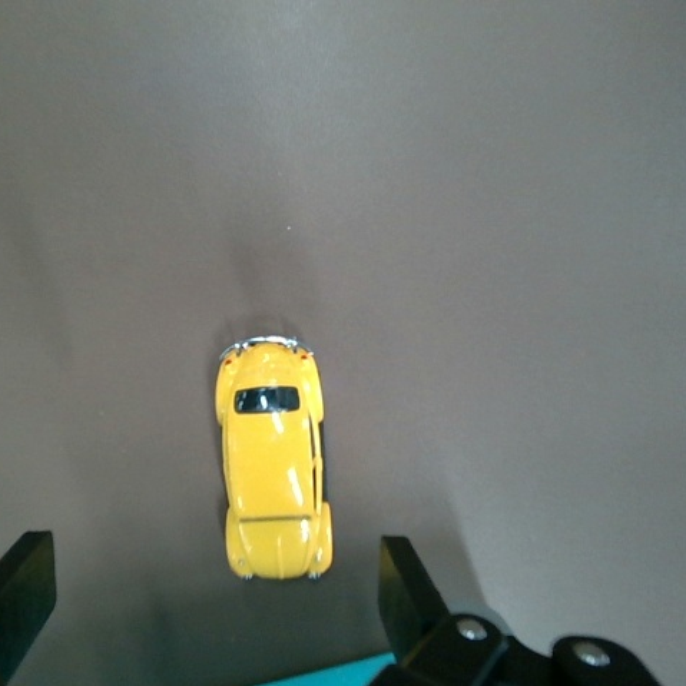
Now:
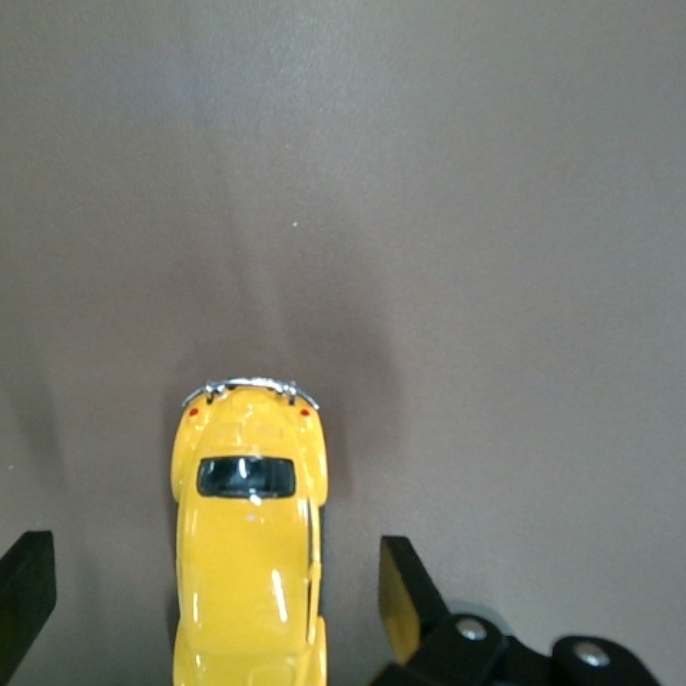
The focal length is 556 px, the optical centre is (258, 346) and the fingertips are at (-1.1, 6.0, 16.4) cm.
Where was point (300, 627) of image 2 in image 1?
[309, 498]
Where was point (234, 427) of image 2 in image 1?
[256, 369]
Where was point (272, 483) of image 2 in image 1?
[284, 402]
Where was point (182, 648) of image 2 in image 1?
[231, 526]
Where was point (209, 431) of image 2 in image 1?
[240, 373]
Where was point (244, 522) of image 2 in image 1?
[267, 429]
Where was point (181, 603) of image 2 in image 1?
[228, 492]
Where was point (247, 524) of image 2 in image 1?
[269, 431]
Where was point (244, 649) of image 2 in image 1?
[272, 518]
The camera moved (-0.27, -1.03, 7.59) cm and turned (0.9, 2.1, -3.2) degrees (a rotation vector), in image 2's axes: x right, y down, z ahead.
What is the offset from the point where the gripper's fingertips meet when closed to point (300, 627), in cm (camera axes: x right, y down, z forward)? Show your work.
Same point in image 1: (309, 498)
Lens distortion: small
Corrected for the turn = (309, 498) rotated by (-0.9, -2.1, 3.2) degrees = (280, 509)
Parallax in y = 509 - 627 = -118 px
Pixels from centre = 509 - 346 = 163 px
Depth = (focal length · move down - pixels from centre · move ahead) / parallax = (556 · (-1.03) - 163 · 7.59) / (-118) = (-572.68 - 1237.17) / (-118) = -1809.85 / (-118) = 15.3 cm
Right of the camera = (x - centre x) · depth / focal length = (300 - 258) · 15.3 / 556 = 1.2 cm
Down from the camera = (y - centre y) · depth / focal length = (627 - 346) · 15.3 / 556 = 7.7 cm
Offset = (right, down, depth) - fingertips = (1.2, 7.7, 15.3) - (-1.1, 6.0, 16.4) = (2.3, 1.7, -1.1) cm
If I closed now, would that point be between the fingertips? maybe
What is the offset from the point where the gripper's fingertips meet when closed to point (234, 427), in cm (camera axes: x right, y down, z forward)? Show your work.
Same point in image 1: (256, 369)
Lens distortion: small
Corrected for the turn = (256, 369) rotated by (-0.9, -2.1, 3.2) degrees = (234, 377)
Parallax in y = 377 - 427 = -50 px
Pixels from centre = 377 - 346 = 31 px
Depth = (focal length · move down - pixels from centre · move ahead) / parallax = (556 · (-1.03) - 31 · 7.59) / (-50) = (-572.68 - 235.29) / (-50) = -807.97 / (-50) = 16.2 cm
Right of the camera = (x - centre x) · depth / focal length = (234 - 258) · 16.2 / 556 = -0.7 cm
Down from the camera = (y - centre y) · depth / focal length = (427 - 346) · 16.2 / 556 = 2.4 cm
Offset = (right, down, depth) - fingertips = (-0.7, 2.4, 16.2) - (-1.1, 6.0, 16.4) = (0.4, -3.6, -0.2) cm
If I closed now, would that point be between the fingertips? no
